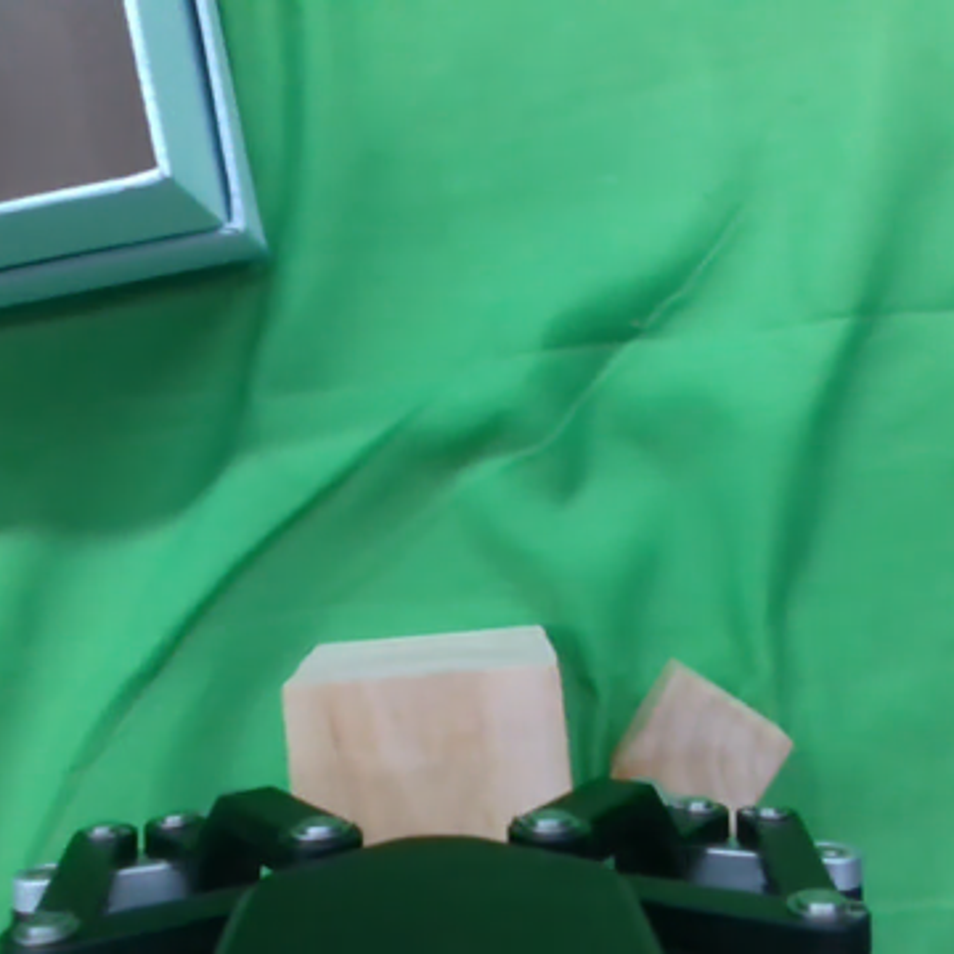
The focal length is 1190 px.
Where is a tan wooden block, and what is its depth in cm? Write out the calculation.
Pixel: (703, 745)
Edges: (639, 715), (764, 790)
Apparent size = sqrt((764 - 639)**2 + (790 - 715)**2) = 146 px
Real size ~ 3.3 cm
Distance from the camera = focal length * real size / apparent size = 1190 * 3.3 / 146 = 26.9 cm
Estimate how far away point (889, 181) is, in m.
0.31
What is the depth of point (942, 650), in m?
0.31
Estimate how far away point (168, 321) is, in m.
0.31
